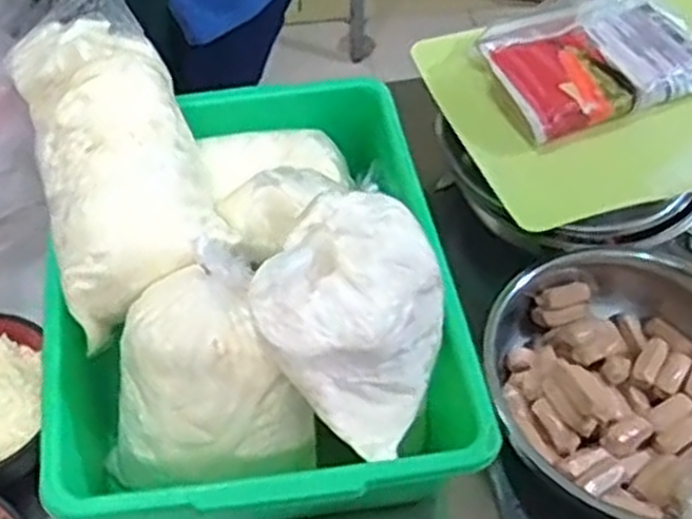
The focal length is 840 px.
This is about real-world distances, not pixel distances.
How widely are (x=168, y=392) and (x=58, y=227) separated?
0.16m

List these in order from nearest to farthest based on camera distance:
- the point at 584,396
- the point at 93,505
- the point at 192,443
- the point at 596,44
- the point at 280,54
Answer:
the point at 93,505, the point at 192,443, the point at 584,396, the point at 596,44, the point at 280,54

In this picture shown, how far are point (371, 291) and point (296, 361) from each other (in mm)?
65

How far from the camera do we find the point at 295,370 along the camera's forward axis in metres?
0.54

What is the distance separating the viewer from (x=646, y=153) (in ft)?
2.42

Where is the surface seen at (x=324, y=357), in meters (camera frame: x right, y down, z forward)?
(-0.014, 0.062, 0.538)

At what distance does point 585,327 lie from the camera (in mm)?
792

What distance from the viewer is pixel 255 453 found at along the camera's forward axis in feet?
1.94

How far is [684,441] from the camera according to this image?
731mm

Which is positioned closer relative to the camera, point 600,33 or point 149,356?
point 149,356

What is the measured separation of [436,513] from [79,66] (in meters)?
0.44

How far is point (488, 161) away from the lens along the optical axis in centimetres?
70.9

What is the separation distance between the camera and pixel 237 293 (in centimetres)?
57.3

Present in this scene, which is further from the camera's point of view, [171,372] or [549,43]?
[549,43]

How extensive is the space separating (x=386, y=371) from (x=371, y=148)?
0.921 ft

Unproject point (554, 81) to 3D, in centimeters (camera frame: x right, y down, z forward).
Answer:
(17.7, -15.2, 73.3)

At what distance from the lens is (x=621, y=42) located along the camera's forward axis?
0.77 metres

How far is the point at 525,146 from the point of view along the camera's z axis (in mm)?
719

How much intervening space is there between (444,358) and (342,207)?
0.15 m

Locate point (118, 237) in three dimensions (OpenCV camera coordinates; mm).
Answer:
(-165, -16, 603)

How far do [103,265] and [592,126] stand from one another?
0.43m

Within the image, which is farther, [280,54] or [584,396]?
[280,54]

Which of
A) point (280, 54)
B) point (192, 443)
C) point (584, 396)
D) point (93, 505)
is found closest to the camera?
point (93, 505)
